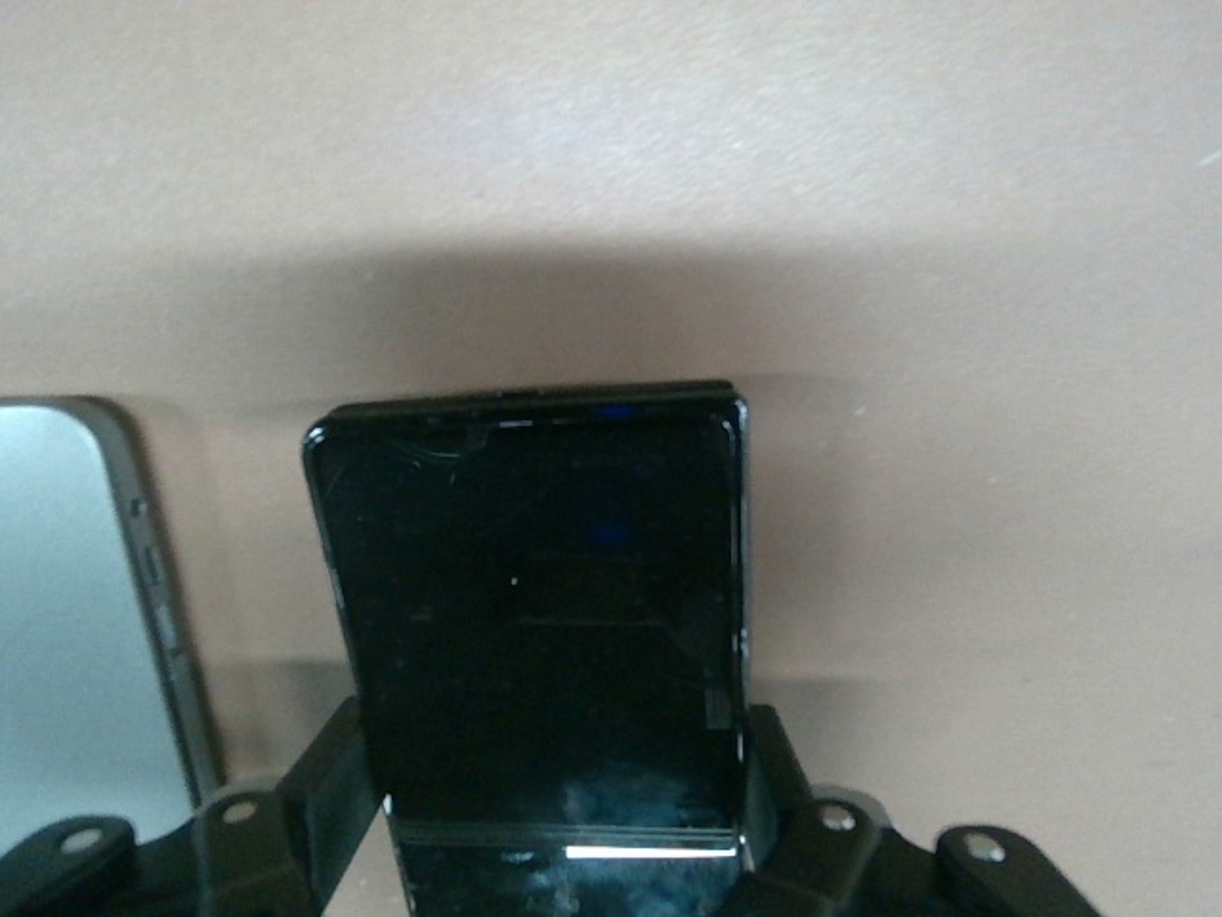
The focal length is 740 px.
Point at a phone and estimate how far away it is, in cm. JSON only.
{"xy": [537, 553], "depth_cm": 12.4}
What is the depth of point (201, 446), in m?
0.14
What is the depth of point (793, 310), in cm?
12.9
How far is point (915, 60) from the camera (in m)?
0.12
